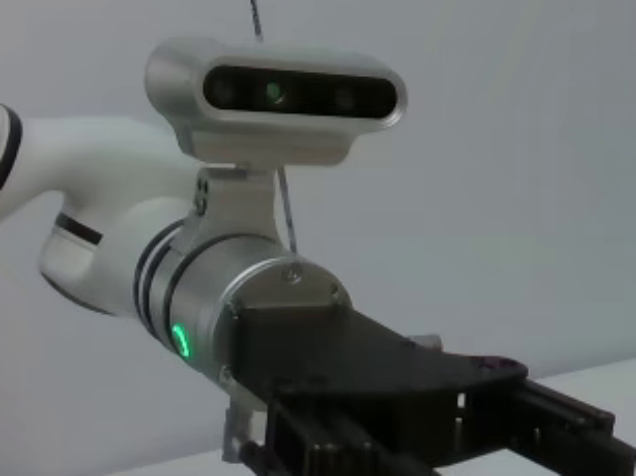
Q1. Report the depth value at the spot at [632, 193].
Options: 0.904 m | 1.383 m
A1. 0.904 m

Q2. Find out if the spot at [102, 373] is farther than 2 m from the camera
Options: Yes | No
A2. No

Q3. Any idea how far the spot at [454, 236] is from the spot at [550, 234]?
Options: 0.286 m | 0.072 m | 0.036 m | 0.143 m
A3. 0.072 m

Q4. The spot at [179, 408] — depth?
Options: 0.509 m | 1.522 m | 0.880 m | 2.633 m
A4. 0.880 m

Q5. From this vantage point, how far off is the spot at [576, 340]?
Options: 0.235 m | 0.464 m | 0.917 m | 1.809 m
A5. 0.917 m

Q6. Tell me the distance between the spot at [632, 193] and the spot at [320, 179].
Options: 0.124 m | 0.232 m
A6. 0.232 m

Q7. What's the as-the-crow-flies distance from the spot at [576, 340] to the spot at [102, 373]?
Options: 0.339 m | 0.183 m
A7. 0.339 m

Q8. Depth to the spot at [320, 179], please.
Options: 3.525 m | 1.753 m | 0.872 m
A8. 0.872 m

